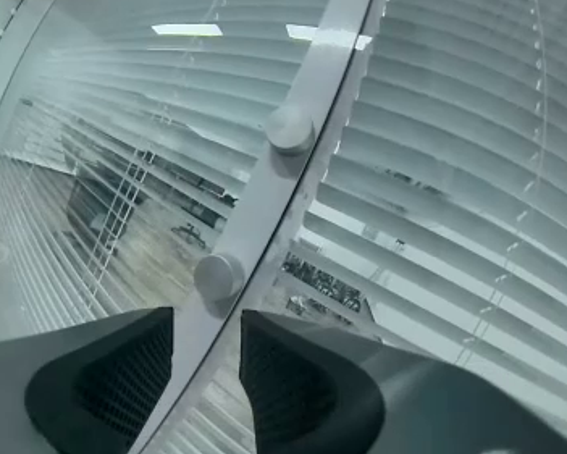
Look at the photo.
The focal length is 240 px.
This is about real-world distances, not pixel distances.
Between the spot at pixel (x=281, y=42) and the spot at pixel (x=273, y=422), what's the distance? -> 27.1 centimeters
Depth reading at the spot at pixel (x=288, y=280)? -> 17.8 centimeters
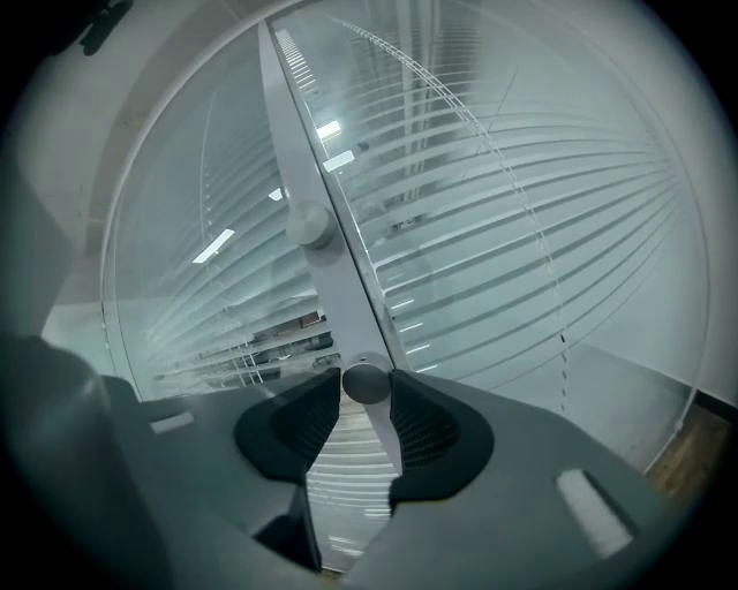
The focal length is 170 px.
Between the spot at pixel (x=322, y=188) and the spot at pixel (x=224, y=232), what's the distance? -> 14.7 centimeters
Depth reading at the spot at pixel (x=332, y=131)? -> 13.6 centimeters
